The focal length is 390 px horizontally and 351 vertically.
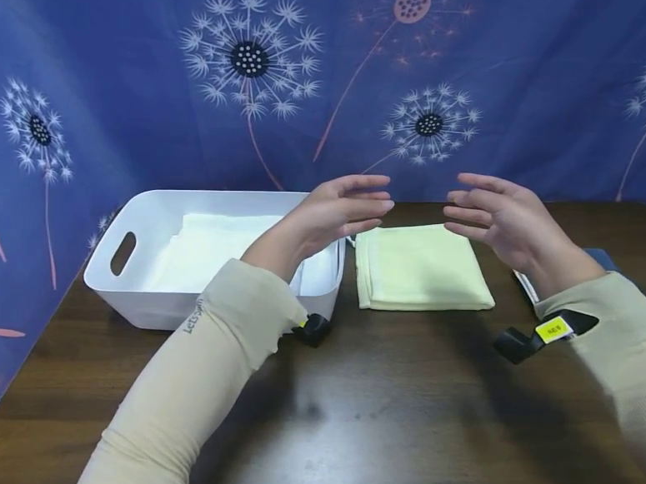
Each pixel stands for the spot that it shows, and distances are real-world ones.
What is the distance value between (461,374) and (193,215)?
1.479ft

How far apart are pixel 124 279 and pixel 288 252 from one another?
29.2cm

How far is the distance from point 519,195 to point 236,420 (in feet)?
1.318

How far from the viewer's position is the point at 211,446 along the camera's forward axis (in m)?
0.424

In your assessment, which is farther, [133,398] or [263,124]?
[263,124]

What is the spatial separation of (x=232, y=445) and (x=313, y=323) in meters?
0.206

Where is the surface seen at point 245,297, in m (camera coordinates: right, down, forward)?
(-0.061, 0.048, 0.303)

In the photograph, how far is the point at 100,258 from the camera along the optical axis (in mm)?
474

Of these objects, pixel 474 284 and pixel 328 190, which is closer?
pixel 328 190

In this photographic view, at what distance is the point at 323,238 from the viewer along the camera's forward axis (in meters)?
0.363

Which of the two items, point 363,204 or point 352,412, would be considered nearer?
point 363,204

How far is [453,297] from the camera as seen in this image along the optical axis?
54.7 cm

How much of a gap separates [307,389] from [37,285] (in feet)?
1.217

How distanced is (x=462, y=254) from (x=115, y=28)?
1.934ft

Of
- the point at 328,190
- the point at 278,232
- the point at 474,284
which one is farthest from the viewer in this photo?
the point at 474,284

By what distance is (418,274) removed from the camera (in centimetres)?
57.7

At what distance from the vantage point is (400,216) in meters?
0.700

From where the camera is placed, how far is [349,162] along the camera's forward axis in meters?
0.658

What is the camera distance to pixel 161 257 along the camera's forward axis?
0.574 meters

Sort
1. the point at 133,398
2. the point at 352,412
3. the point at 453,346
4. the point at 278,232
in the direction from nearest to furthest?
the point at 133,398 → the point at 278,232 → the point at 352,412 → the point at 453,346

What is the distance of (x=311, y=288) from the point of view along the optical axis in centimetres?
57.5

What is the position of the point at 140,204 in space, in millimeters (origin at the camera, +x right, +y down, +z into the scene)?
(-263, -60, 555)

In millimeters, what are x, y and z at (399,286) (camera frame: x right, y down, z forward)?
(110, 72, 558)
